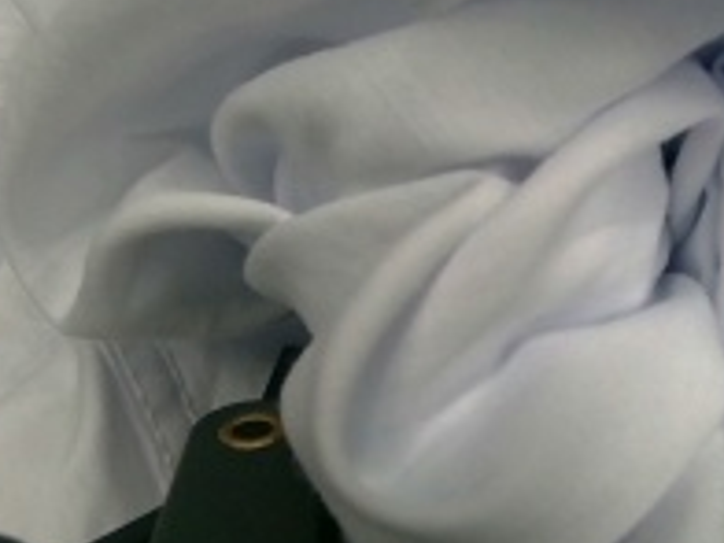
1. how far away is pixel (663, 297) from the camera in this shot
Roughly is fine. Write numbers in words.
Seventy-two millimetres
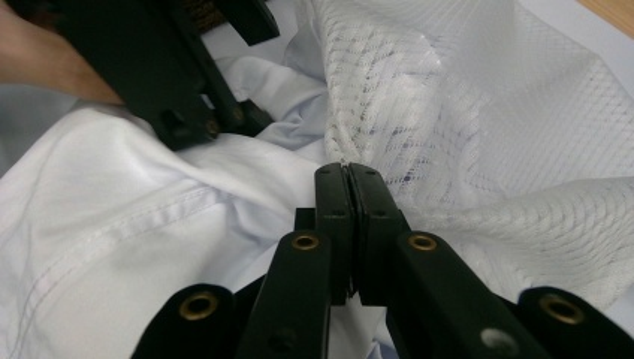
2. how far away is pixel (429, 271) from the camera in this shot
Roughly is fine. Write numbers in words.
Sixty millimetres
